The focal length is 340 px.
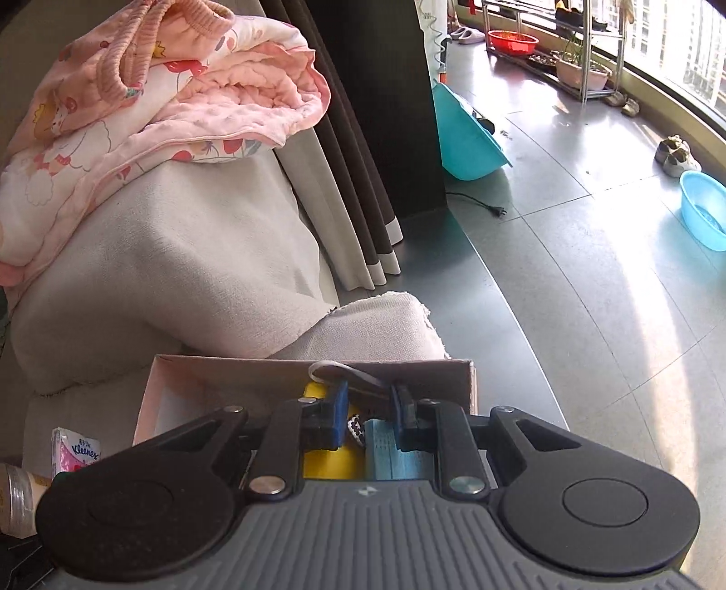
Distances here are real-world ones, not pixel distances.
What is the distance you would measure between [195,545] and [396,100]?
2.612 feet

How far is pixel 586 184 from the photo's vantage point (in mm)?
938

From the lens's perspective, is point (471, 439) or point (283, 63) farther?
point (283, 63)

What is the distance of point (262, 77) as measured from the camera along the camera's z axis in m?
0.297

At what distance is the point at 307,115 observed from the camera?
0.327 m

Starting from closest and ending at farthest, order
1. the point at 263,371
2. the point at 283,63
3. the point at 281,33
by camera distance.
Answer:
1. the point at 263,371
2. the point at 281,33
3. the point at 283,63

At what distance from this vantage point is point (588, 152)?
1021 millimetres

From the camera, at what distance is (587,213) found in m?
0.878

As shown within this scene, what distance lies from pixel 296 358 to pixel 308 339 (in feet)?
0.052

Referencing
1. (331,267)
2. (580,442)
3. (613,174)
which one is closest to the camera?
(580,442)

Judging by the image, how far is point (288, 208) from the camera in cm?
48.4

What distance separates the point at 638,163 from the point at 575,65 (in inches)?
25.07

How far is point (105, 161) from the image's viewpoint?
173mm

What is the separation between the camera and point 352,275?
0.811m

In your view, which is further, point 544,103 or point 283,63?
point 544,103

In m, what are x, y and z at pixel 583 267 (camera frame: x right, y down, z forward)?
(0.593, -0.105, 0.788)

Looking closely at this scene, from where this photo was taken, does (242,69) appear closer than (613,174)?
Yes

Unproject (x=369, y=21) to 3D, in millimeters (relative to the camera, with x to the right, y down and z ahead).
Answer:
(5, -548, 480)

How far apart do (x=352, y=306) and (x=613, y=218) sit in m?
1.040

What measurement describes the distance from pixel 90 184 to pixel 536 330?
2.768 feet

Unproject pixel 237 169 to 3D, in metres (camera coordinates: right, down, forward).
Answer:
(-0.129, -0.137, 0.303)

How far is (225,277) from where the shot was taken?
187mm

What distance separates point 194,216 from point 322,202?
459 millimetres
